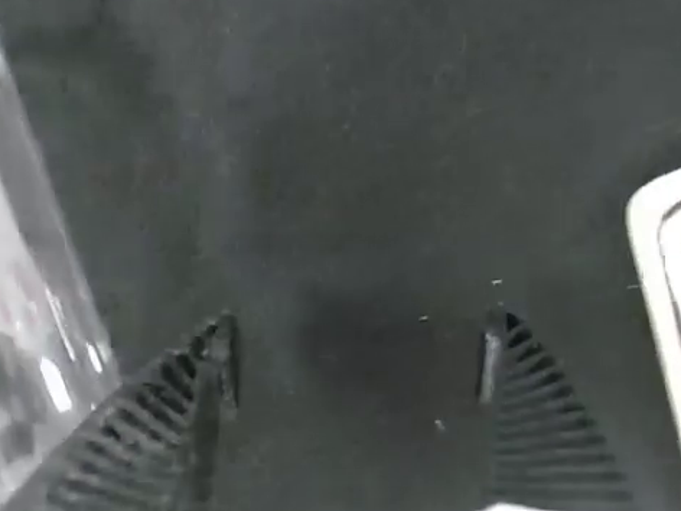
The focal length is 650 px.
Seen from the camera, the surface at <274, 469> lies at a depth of 148 millimetres.
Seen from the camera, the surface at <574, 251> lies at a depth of 142 millimetres.
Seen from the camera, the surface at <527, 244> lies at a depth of 141 millimetres.
